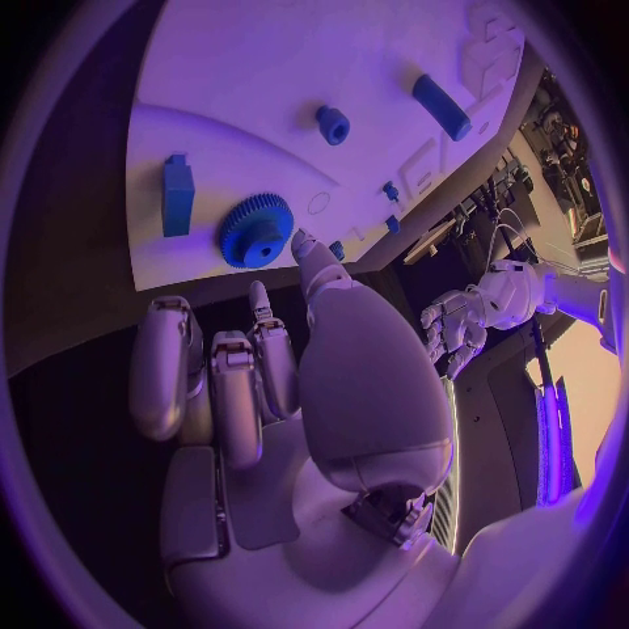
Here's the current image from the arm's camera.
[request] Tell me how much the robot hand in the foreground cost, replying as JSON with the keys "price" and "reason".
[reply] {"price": null, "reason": "The photo doesn't show what the robot hand cost, so I can't tell."}
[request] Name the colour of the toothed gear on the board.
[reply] Blue
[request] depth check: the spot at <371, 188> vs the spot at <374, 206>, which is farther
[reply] The spot at <374, 206>
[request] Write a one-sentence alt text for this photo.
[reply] A robot hand reaches toward a pale board holding blue parts, with a second robot hand off to the right under purple light.
